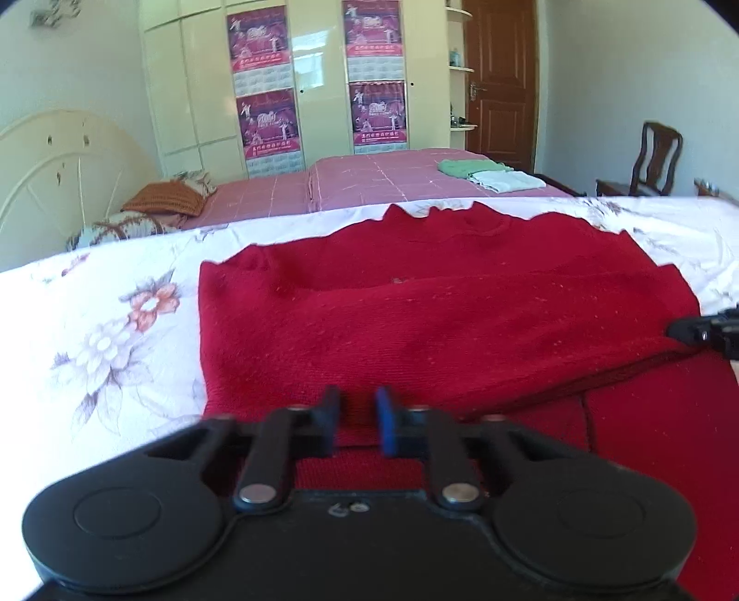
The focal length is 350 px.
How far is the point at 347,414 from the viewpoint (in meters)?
0.139

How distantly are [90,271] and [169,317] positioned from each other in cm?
16.9

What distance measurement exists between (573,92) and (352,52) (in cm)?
186.7

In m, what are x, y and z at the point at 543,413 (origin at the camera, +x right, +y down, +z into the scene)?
(0.090, 0.049, 0.143)

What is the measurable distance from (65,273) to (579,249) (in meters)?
0.535

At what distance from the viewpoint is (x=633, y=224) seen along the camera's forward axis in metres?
0.316

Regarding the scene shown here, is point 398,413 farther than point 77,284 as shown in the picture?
No

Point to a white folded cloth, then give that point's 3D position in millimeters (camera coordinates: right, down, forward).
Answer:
[505, 180], at (573, -511, 1161)

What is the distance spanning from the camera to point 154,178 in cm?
168.9

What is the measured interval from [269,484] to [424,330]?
0.440ft

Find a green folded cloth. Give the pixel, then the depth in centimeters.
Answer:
(457, 167), 131.2 centimeters

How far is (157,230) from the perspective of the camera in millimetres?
1047

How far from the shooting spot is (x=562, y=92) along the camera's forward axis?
210.2cm

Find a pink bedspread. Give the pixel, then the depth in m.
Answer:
(369,180), 1.264 m

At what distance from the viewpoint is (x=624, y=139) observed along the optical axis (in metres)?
1.681

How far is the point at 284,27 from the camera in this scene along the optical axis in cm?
151.9

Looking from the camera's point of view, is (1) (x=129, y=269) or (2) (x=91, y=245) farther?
(2) (x=91, y=245)

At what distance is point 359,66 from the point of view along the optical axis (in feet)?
5.807

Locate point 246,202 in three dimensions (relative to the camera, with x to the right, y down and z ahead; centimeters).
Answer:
(-47.8, -47.8, 136.9)

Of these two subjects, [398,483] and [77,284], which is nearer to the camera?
[398,483]
